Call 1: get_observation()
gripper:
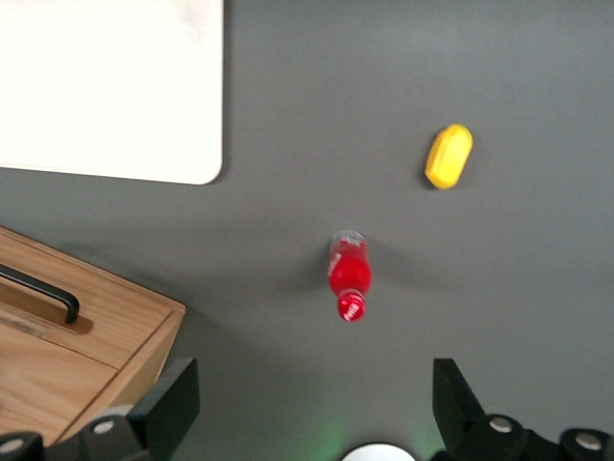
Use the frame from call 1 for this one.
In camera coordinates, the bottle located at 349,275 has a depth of 44.4 cm.
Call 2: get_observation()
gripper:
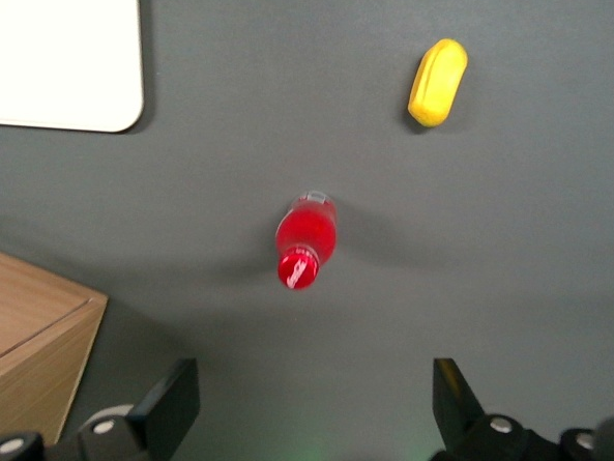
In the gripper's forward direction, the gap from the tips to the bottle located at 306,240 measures 14.7 cm.
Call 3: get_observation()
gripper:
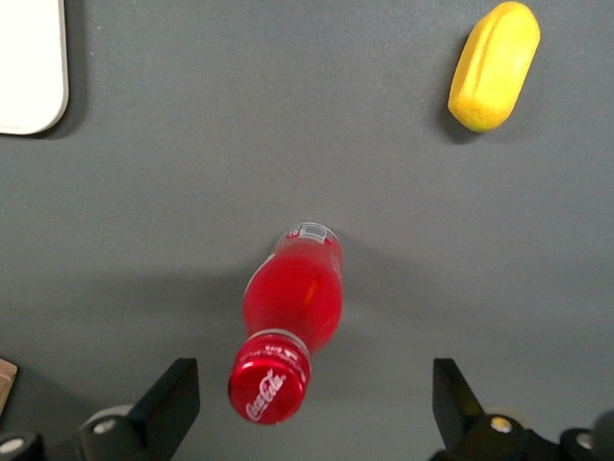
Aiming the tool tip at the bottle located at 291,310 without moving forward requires 0.9 cm left and 1.7 cm up.
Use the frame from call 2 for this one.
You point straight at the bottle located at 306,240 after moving 1.4 cm left and 2.6 cm up.
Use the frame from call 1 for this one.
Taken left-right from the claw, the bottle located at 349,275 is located 2.3 cm right.
